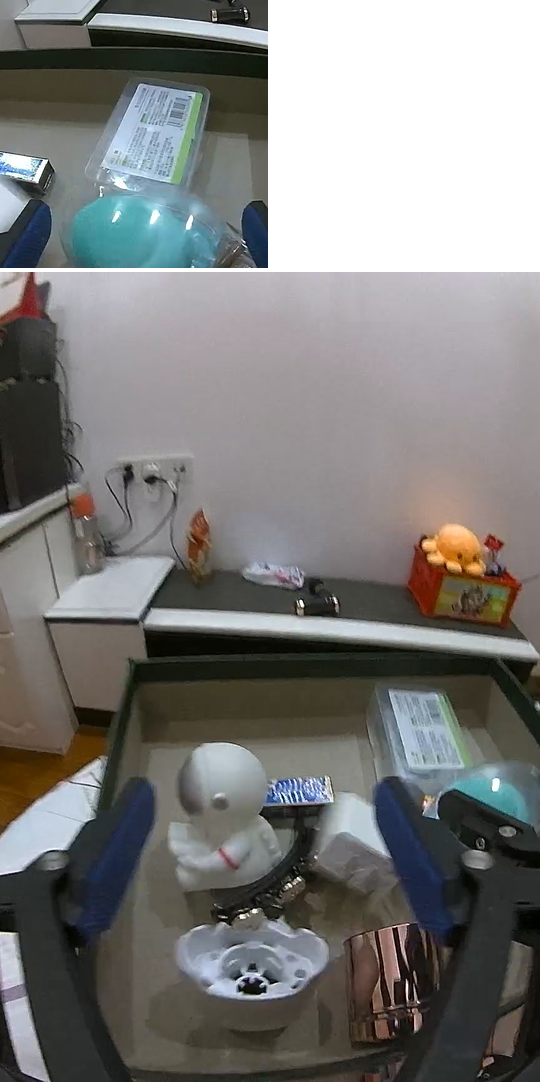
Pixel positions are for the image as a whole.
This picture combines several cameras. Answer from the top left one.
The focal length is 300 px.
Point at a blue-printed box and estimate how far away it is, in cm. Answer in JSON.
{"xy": [9, 165], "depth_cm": 18.8}
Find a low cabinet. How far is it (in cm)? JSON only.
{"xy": [250, 27], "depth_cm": 86.3}
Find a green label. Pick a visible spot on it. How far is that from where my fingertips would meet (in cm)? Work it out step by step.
Where the fingertips would meet: at (147, 209), depth ≈ 12.9 cm
Green label: at (154, 135), depth ≈ 17.6 cm
Forward = object depth − fingertip depth = 17.6 − 12.9 = 4.7 cm
Right of the fingertips ≈ 0.5 cm
Down from the fingertips ≈ -3.2 cm
Straight-line distance = √(forward² + right² + down²) = √(4.7² + 0.5² + (-3.2)²) = 5.7 cm
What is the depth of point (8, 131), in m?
0.23
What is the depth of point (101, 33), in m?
0.96
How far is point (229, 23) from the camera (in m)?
0.88
